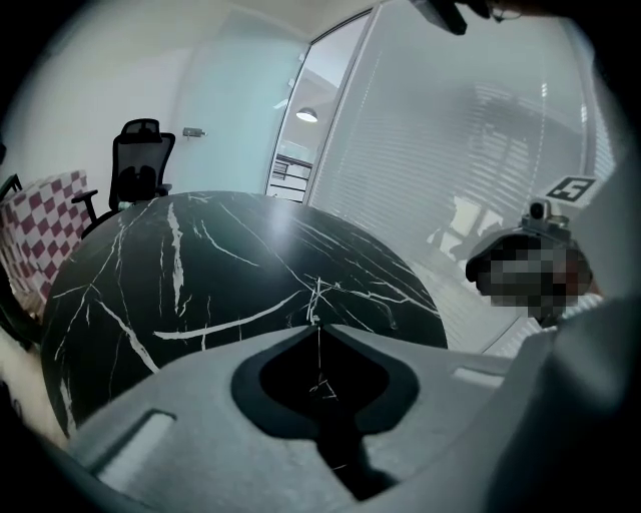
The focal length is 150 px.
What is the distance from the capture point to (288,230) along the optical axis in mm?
367

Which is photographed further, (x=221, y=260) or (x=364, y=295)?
(x=364, y=295)

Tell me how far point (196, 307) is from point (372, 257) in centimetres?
37.7

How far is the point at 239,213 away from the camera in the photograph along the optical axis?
1.220ft

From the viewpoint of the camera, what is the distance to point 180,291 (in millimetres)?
138

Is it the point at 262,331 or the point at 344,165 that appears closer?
the point at 262,331

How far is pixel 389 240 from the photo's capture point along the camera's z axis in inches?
22.25

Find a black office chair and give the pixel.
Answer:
(135, 161)

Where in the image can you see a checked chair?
[40,221]

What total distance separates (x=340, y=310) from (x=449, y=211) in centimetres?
48.4

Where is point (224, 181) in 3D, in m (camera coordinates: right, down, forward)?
(-0.991, -0.766, 1.345)

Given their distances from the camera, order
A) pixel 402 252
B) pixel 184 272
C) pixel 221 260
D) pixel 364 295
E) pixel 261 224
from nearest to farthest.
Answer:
pixel 184 272 → pixel 221 260 → pixel 364 295 → pixel 261 224 → pixel 402 252

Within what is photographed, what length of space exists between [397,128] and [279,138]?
4.721ft

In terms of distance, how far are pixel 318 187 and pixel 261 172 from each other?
42.60 inches

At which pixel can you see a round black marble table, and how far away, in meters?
[201, 272], 0.174 meters

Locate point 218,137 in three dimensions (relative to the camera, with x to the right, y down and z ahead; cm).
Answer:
(-95.7, -111.6, 106.3)

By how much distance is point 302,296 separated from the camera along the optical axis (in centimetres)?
20.0

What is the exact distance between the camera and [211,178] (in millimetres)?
1244

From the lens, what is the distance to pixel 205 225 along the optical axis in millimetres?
271

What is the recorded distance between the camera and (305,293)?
0.679 ft
